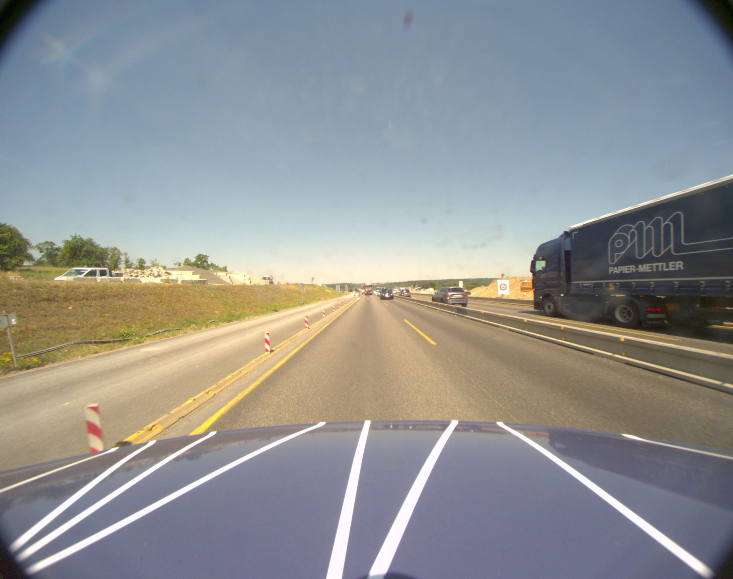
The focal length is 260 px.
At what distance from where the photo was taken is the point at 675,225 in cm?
716

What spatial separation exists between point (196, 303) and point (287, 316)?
661 centimetres

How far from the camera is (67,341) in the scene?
9.44 metres

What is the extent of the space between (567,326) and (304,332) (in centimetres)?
1052

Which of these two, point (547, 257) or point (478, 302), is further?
point (478, 302)

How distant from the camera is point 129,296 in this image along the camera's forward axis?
47.1 feet

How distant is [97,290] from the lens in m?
13.1

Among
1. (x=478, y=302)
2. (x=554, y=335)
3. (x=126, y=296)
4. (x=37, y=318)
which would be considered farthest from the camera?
(x=478, y=302)

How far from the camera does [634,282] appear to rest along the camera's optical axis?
833 cm

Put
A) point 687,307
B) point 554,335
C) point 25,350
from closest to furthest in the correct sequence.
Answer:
point 554,335 → point 687,307 → point 25,350

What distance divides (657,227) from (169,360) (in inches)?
564

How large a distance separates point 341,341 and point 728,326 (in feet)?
37.4

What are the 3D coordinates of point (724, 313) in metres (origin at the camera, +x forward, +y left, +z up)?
(7.28, -10.09, -0.58)

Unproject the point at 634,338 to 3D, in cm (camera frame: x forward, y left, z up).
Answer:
(777, -804, -138)

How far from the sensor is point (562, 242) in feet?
38.3

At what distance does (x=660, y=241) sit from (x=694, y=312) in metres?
2.16

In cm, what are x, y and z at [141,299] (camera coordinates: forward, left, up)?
(1474, 1298, -41)

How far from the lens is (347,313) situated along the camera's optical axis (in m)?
18.4

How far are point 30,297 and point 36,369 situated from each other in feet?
22.9

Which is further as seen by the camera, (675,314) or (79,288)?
(79,288)

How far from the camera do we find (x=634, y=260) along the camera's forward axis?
8.31m

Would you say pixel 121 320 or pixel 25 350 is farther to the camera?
pixel 121 320

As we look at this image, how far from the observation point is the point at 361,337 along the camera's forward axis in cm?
921
